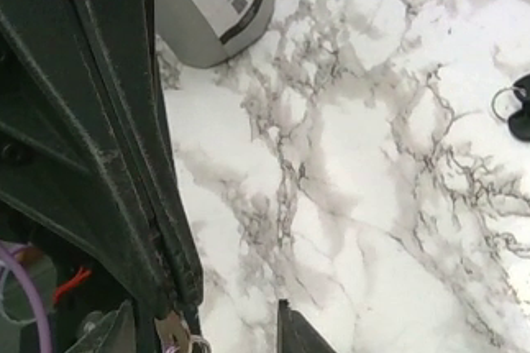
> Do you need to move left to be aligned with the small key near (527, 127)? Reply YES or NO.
NO
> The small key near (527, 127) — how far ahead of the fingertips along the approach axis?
About 22.6 cm
